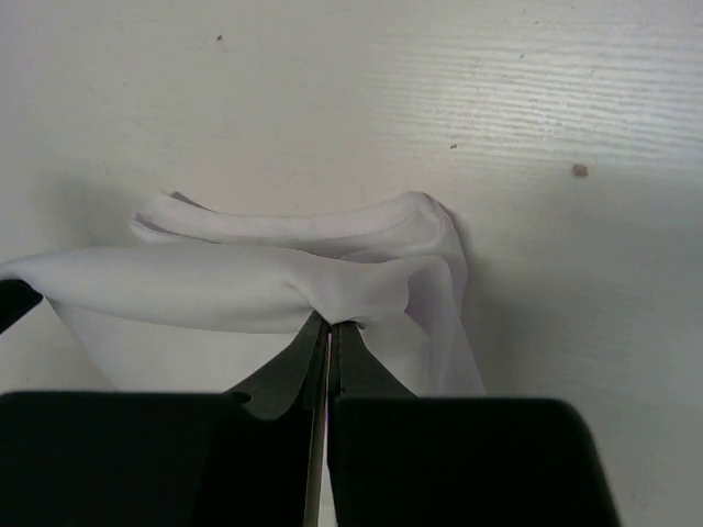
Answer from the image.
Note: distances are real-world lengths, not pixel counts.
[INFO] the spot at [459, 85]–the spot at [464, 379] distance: 5 in
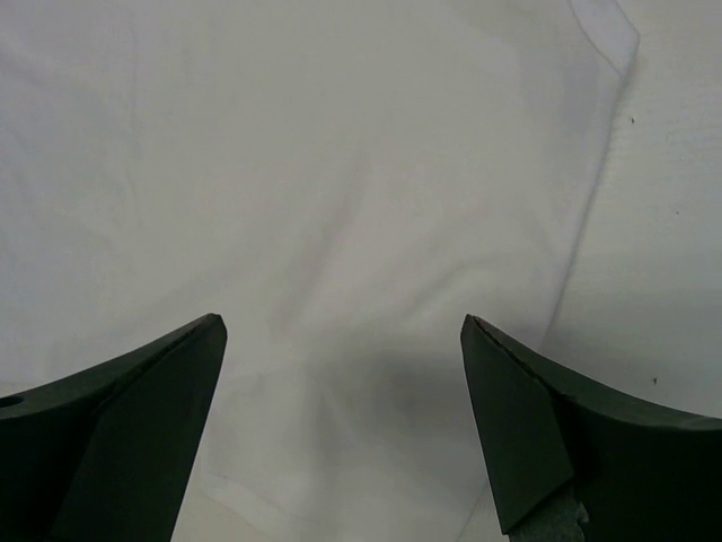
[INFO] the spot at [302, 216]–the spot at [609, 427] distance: 8 in
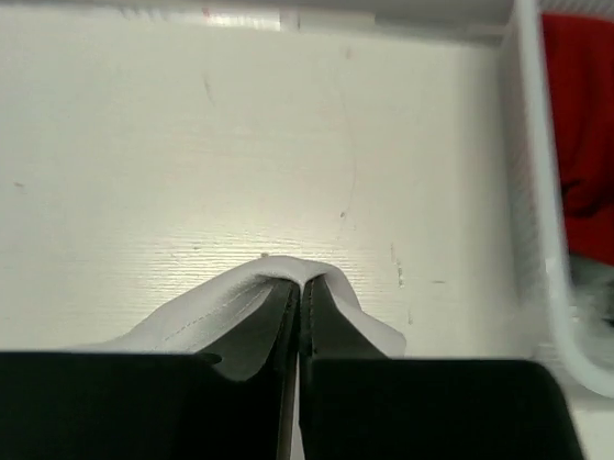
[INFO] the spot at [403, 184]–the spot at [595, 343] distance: 8 in
